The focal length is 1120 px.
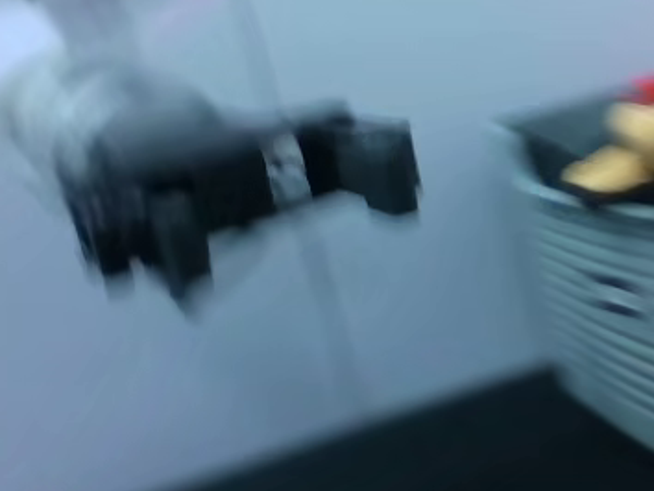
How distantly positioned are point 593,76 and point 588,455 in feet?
1.094

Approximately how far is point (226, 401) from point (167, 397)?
4.3 centimetres

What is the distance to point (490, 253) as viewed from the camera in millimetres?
872

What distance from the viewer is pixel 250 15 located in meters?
0.816

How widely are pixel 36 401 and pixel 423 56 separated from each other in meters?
0.379

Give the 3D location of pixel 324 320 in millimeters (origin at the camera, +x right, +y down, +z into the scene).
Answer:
(-2, 56, 847)

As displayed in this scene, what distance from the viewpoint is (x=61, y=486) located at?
81.3cm

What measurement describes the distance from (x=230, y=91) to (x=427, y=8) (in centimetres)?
16.5

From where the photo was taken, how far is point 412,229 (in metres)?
0.858

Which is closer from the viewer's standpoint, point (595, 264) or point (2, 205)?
point (595, 264)

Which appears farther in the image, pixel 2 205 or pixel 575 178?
pixel 2 205

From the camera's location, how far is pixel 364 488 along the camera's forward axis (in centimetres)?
71.6

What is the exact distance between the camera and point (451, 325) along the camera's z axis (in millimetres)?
868

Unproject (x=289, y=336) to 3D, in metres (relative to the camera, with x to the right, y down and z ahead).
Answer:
(-0.028, 0.068, 0.842)

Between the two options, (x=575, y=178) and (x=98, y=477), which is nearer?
(x=575, y=178)

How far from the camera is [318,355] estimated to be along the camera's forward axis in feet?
2.781

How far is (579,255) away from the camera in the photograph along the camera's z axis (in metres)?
0.643

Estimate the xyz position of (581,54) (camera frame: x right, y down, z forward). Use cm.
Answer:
(20.2, -15.2, 87.6)

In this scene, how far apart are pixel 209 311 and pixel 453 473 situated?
22.8 centimetres

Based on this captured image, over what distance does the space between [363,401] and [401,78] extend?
9.76 inches

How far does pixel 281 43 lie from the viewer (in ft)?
2.702
